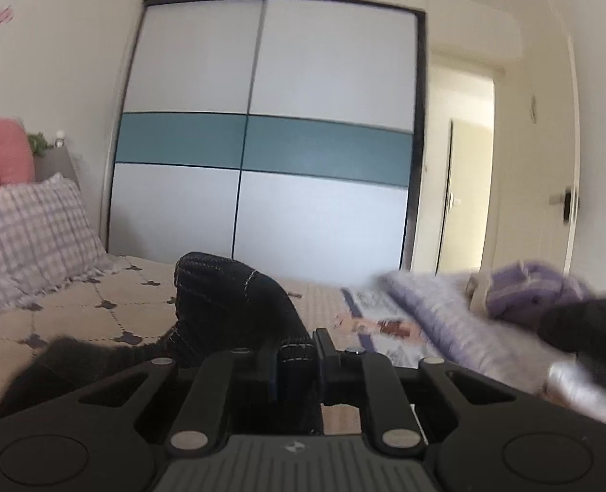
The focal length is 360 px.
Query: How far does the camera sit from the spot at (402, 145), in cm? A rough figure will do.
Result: 175
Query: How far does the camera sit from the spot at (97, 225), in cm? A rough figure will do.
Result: 179
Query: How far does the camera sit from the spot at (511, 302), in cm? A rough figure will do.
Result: 74
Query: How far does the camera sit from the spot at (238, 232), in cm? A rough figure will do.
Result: 182
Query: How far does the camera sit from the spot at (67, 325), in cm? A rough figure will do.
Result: 64
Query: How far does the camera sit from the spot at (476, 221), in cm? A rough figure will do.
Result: 301
